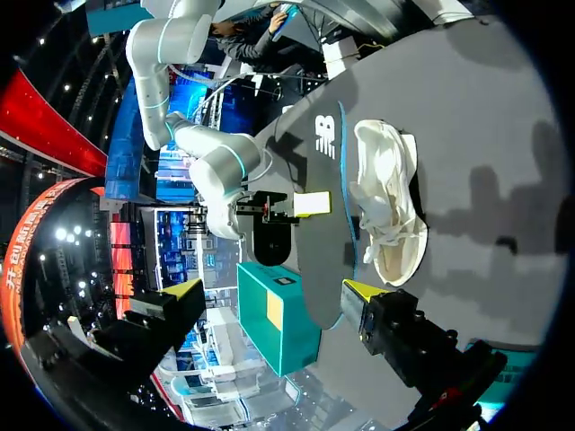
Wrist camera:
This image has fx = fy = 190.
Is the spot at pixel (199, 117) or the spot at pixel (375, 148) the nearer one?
The spot at pixel (375, 148) is closer.
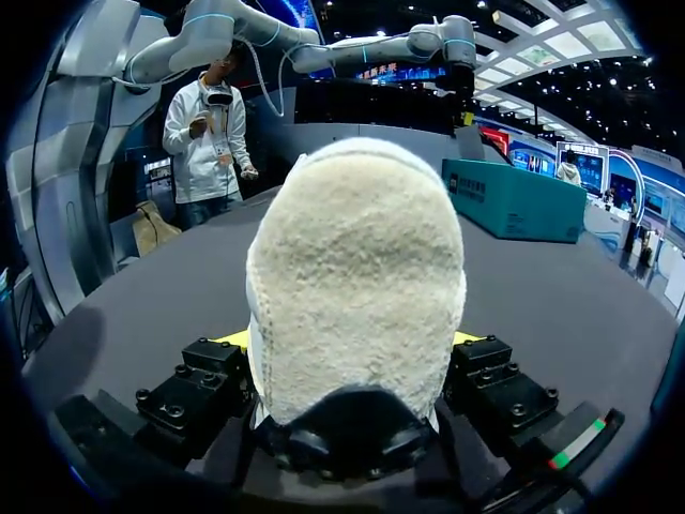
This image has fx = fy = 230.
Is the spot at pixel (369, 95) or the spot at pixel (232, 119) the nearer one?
The spot at pixel (232, 119) is closer.
